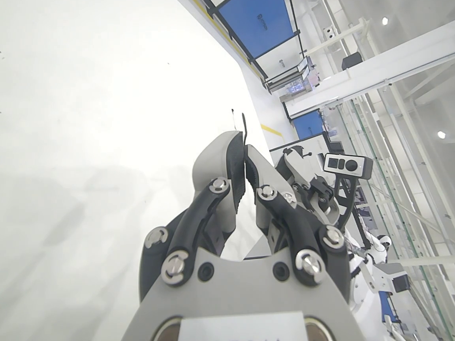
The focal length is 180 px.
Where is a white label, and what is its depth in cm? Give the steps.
Location: (277, 326)
Endpoints: (180, 326), (304, 326)
Apparent size = 304 - 180 = 124 px
Actual size ≈ 3.4 cm
Distance = focal length * actual size / apparent size = 180 * 3.4 / 124 = 4.9 cm
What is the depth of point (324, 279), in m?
0.058
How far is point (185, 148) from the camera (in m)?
0.283
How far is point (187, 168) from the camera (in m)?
0.270
